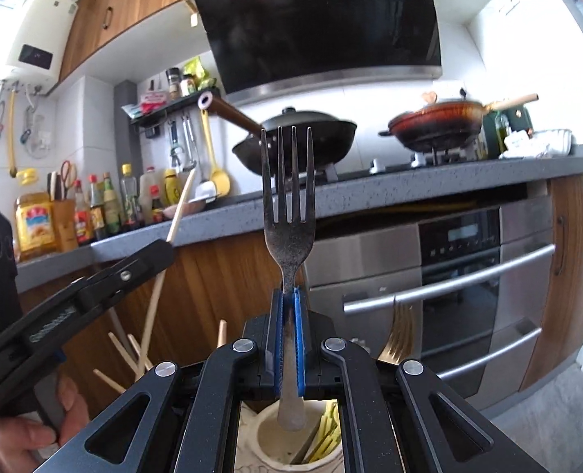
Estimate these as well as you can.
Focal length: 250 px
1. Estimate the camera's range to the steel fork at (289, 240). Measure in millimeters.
Roughly 120 mm.
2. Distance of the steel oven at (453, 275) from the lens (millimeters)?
Roughly 390 mm.
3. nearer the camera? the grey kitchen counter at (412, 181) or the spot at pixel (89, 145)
The grey kitchen counter at (412, 181).
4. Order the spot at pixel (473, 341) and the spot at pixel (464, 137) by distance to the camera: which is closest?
The spot at pixel (473, 341).
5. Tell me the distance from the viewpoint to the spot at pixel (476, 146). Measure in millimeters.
Roughly 671 mm.
